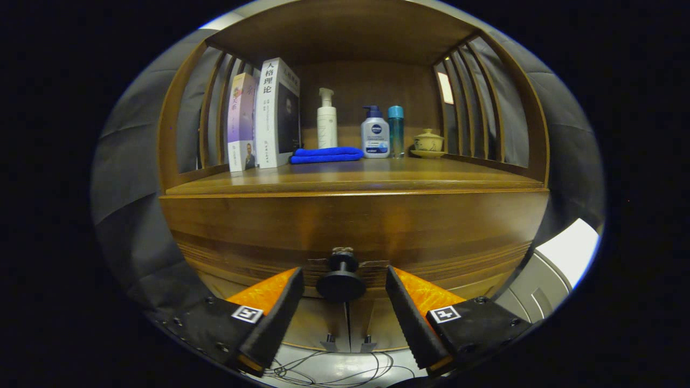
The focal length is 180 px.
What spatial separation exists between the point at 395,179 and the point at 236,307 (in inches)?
5.91

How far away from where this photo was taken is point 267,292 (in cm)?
9.4

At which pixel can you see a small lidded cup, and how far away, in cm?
(429, 143), 35.3 cm

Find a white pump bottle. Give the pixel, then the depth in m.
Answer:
(326, 119), 0.340 m

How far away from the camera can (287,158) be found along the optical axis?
0.329 m

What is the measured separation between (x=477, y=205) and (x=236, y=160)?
1.178 feet

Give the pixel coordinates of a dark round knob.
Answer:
[341, 281]

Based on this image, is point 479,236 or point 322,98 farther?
point 322,98

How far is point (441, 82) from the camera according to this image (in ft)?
1.093

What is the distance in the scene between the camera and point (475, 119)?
264mm

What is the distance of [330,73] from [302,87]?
0.095 metres

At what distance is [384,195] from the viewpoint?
0.131 meters

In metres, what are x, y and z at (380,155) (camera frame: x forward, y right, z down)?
(0.362, 0.068, -0.112)

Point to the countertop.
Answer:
[366,175]

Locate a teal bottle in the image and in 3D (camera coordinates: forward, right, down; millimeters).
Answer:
[396,129], at (350, 104, -181)

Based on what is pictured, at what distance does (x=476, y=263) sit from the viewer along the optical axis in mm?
152

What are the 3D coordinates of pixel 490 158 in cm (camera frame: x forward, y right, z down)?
(24.9, 27.1, -9.4)

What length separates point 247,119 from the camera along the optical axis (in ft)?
0.863

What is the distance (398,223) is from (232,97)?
1.216 ft

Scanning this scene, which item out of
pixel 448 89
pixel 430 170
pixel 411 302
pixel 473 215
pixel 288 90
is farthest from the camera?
pixel 448 89

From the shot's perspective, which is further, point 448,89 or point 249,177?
point 448,89

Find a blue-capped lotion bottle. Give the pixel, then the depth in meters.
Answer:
(375, 134), 0.344 meters

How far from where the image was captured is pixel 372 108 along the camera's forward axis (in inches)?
13.01
